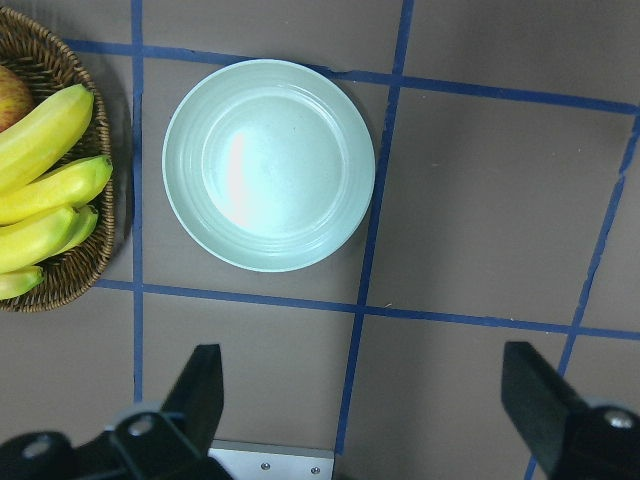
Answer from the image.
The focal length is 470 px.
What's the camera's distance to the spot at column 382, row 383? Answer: Roughly 0.535 meters.
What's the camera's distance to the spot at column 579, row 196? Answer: Roughly 0.467 meters.
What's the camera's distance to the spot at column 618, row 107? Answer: Roughly 0.440 meters.
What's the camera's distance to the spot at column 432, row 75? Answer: Roughly 0.430 meters.
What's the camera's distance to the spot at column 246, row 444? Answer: Roughly 0.560 meters.
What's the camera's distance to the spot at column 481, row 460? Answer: Roughly 0.572 meters.
